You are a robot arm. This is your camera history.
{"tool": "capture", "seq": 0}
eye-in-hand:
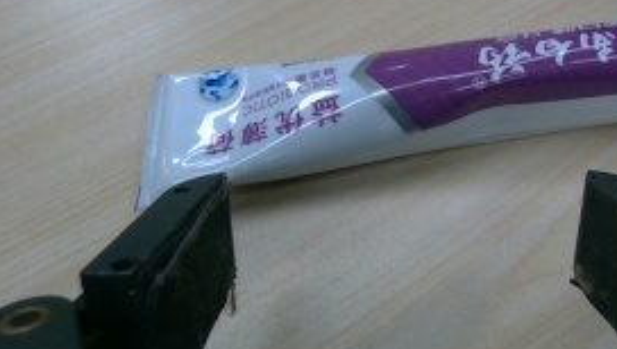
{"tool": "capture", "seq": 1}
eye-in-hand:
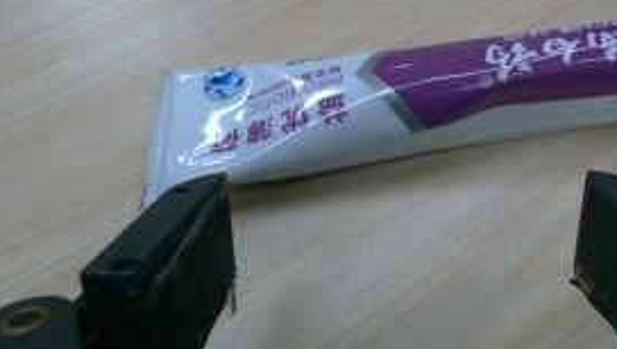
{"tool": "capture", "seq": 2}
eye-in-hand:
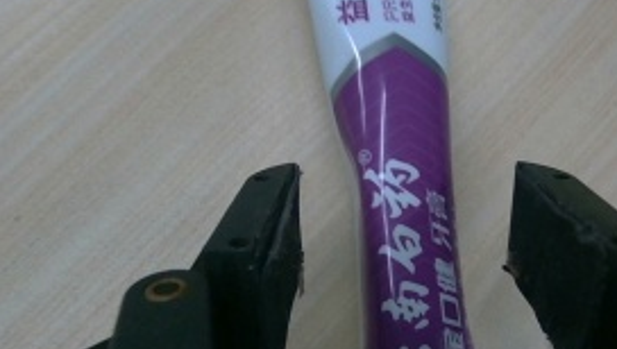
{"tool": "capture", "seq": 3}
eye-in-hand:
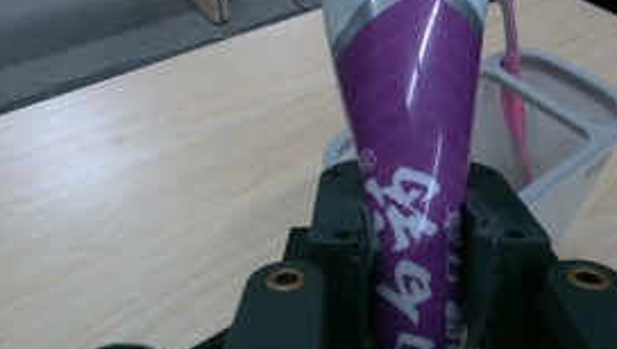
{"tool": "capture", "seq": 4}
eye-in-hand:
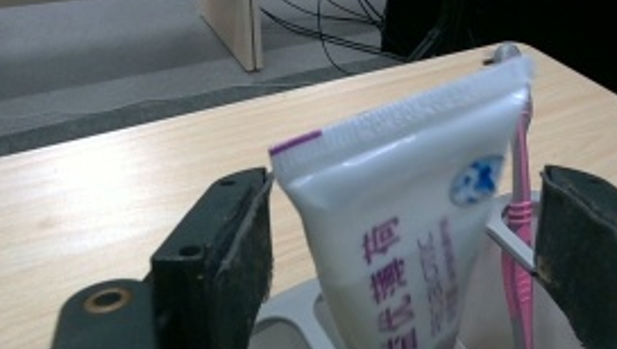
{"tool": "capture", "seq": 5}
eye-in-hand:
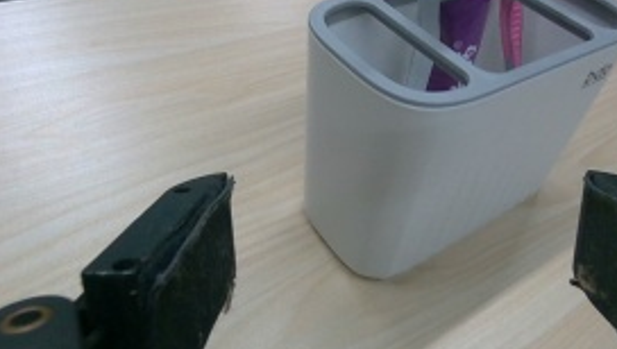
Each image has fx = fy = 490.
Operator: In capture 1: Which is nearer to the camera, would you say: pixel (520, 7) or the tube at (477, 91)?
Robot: the tube at (477, 91)
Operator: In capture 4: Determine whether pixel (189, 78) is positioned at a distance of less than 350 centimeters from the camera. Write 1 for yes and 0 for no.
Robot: 1
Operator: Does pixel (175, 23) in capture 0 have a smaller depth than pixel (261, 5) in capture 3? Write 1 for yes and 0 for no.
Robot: 1
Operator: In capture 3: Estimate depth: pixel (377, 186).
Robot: 8.3 centimeters
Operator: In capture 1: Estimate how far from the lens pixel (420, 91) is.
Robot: 12.7 centimeters
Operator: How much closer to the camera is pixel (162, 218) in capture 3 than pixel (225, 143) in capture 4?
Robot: 6.1 centimeters
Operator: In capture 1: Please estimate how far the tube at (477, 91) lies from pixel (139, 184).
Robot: 10.0 centimeters
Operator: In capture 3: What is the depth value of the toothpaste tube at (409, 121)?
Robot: 8.0 centimeters
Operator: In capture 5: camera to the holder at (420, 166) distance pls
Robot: 17.6 centimeters
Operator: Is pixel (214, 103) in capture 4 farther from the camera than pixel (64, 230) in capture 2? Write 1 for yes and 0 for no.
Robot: 1
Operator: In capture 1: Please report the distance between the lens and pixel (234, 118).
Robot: 14.2 centimeters
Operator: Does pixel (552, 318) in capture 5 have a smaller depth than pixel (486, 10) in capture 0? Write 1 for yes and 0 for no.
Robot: 0
